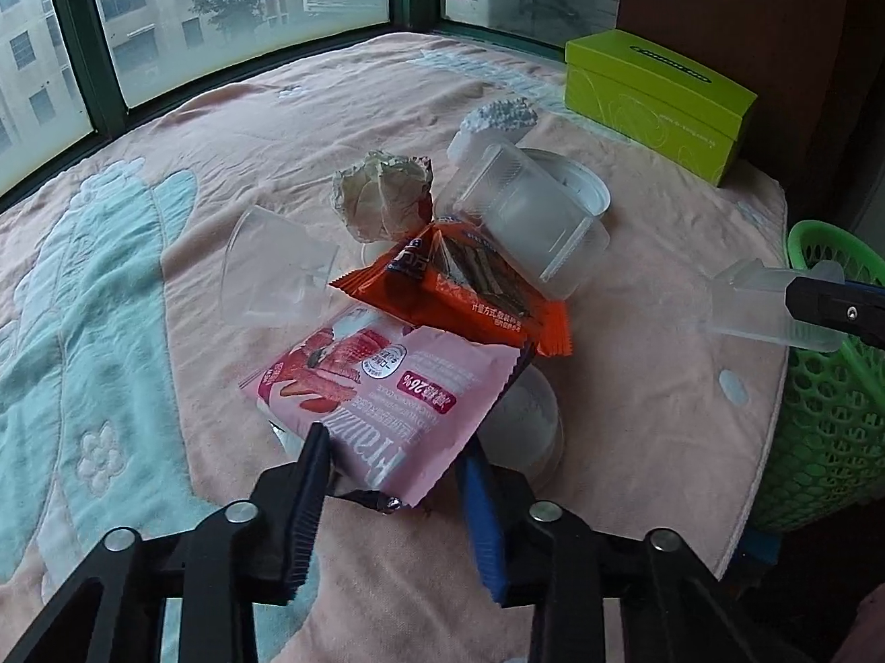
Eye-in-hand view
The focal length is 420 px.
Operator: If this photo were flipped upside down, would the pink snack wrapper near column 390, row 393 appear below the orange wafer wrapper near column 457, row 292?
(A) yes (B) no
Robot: B
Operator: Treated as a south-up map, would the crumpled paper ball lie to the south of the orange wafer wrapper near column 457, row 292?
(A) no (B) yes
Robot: B
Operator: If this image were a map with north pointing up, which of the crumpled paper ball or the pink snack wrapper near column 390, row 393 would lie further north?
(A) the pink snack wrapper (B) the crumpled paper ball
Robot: B
